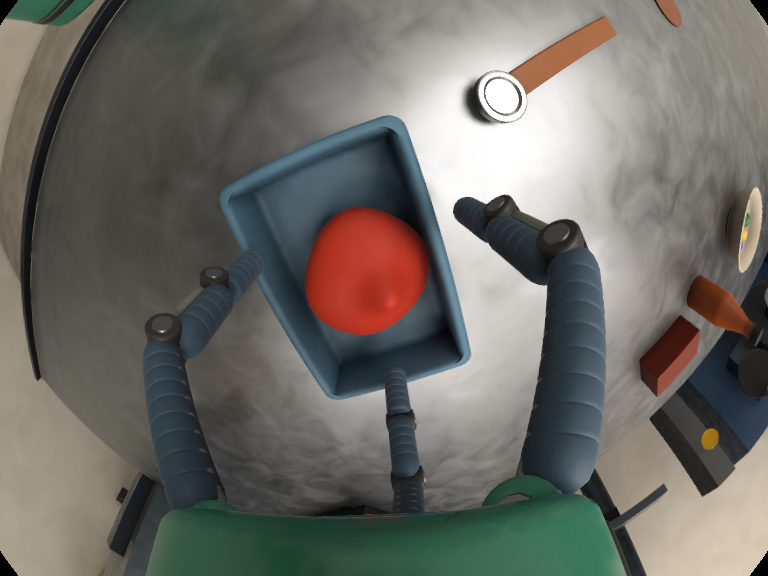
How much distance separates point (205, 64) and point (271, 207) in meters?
0.14

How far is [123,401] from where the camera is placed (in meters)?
0.30

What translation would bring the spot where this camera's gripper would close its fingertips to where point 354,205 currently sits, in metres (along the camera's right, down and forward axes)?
(-0.013, -0.059, 0.025)

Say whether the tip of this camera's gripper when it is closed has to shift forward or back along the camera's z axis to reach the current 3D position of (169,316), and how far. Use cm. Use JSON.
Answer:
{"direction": "back", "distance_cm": 8.7}

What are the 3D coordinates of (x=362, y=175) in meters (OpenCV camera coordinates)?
(-0.015, -0.078, 0.183)

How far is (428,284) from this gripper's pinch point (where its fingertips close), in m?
0.07

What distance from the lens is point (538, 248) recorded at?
7.2 centimetres

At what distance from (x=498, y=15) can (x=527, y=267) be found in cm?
22.1

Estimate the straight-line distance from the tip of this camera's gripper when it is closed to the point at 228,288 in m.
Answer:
0.08

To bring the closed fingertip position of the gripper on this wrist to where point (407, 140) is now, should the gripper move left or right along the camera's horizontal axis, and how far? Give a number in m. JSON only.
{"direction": "right", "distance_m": 0.021}

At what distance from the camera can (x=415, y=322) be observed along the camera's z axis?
0.766 ft

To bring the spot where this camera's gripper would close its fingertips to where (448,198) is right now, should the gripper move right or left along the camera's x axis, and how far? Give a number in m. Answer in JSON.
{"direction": "right", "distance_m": 0.056}

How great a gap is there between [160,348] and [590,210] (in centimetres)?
30.8

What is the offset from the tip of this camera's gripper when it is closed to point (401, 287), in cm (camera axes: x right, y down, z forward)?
(1.8, -0.1, -0.3)

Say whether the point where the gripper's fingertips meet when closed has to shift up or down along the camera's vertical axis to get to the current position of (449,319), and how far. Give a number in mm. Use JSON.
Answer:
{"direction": "down", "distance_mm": 23}

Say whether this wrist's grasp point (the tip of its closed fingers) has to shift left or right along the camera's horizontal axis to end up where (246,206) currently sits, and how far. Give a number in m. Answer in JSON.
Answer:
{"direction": "left", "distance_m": 0.084}

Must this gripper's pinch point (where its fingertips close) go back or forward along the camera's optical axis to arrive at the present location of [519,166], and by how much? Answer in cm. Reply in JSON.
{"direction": "forward", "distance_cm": 2.1}

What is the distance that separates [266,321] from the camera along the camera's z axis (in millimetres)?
238

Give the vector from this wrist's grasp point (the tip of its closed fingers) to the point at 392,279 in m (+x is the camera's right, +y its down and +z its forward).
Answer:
(0.013, -0.006, -0.006)

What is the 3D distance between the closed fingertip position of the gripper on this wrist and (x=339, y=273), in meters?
0.02
